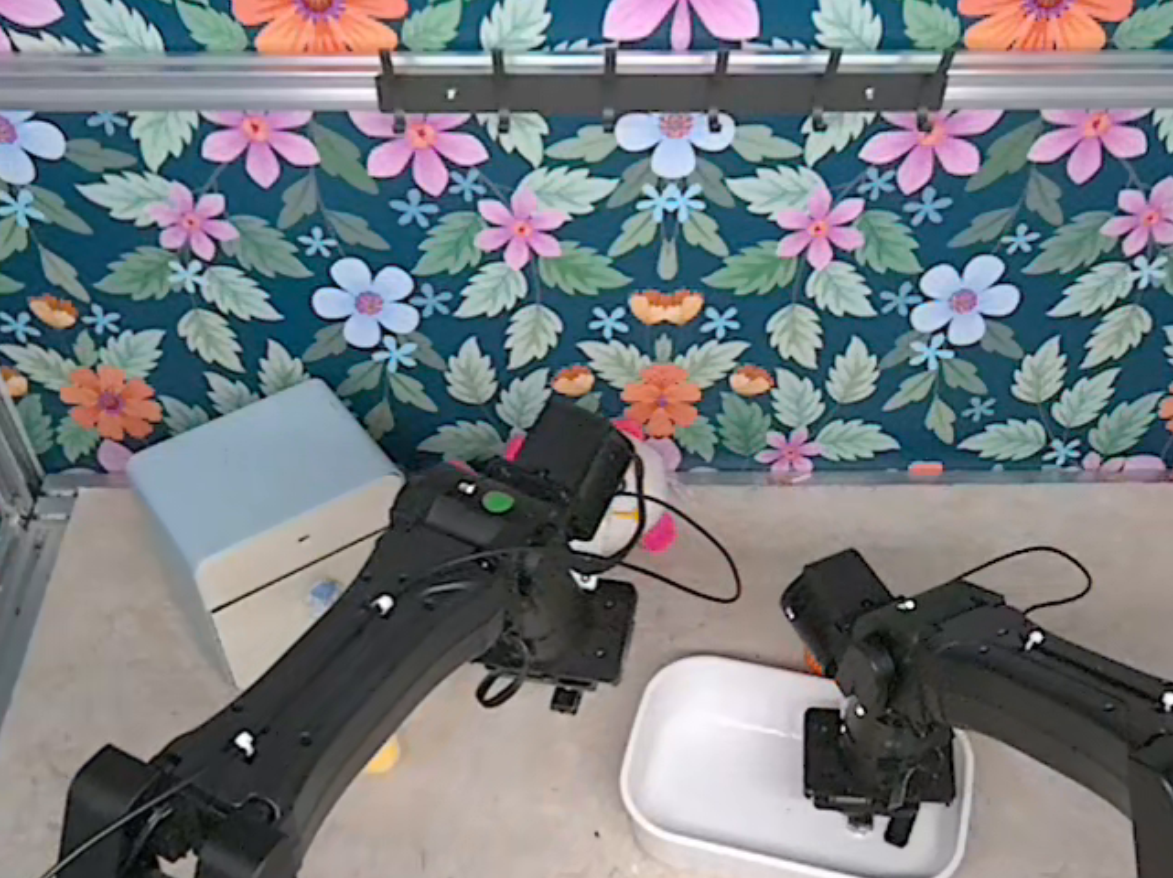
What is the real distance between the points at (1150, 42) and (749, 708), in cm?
55.9
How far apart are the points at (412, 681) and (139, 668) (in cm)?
58.7
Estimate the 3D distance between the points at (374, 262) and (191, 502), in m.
0.252
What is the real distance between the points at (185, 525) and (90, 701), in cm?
20.1
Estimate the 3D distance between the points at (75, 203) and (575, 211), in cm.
39.0
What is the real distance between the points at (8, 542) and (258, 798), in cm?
83.7
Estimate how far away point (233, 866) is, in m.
0.503
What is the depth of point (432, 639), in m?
0.613
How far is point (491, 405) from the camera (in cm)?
121.2
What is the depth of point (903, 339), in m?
1.160
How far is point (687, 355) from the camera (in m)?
1.170
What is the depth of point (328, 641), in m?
0.590
